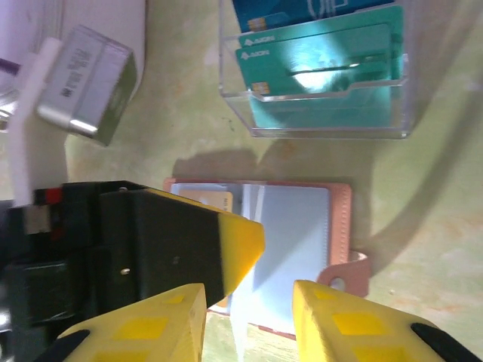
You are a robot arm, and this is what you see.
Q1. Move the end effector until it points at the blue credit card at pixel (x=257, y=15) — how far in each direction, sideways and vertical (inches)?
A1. 0.3 inches to the right / 3.5 inches up

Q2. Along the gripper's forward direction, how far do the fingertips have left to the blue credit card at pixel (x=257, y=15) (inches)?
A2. 5.1 inches

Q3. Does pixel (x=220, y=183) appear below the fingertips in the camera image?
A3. no

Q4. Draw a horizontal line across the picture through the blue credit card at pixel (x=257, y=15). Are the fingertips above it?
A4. no

